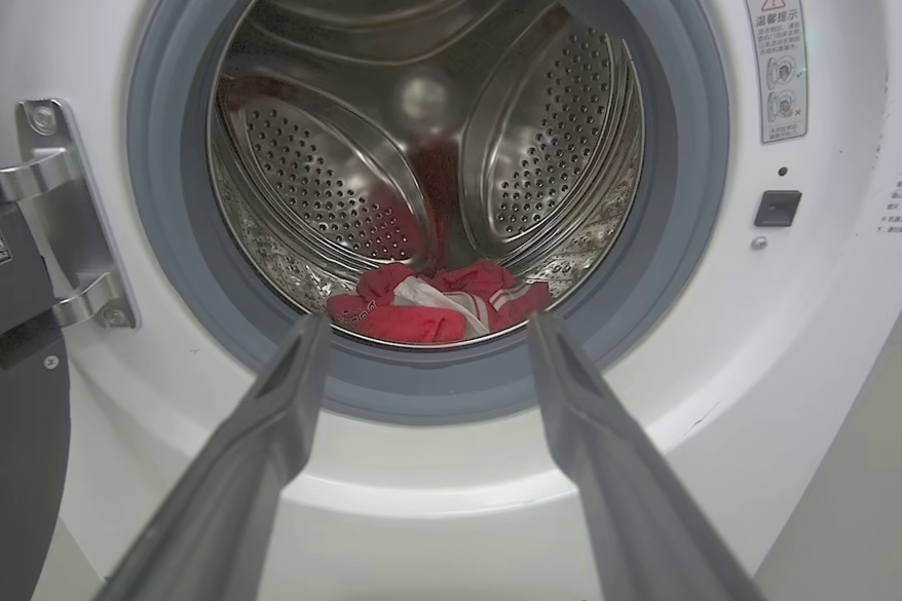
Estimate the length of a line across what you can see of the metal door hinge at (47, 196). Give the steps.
Real size ≈ 12.1 cm
Edges: (18, 103), (87, 319)
Size in pixels = √((87 - 18)² + (319 - 103)²) = 227 px
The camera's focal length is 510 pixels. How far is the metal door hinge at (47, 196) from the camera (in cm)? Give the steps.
Distance from the camera = focal length · real size / size in pixels = 510 · 12.1 / 227 = 27.2 cm
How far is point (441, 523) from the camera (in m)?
0.41
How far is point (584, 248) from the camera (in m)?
0.65
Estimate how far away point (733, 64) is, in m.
0.26
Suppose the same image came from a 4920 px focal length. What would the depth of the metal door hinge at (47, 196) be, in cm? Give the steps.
Distance from the camera = focal length · real size / size in pixels = 4920 · 12.1 / 227 = 262.3 cm
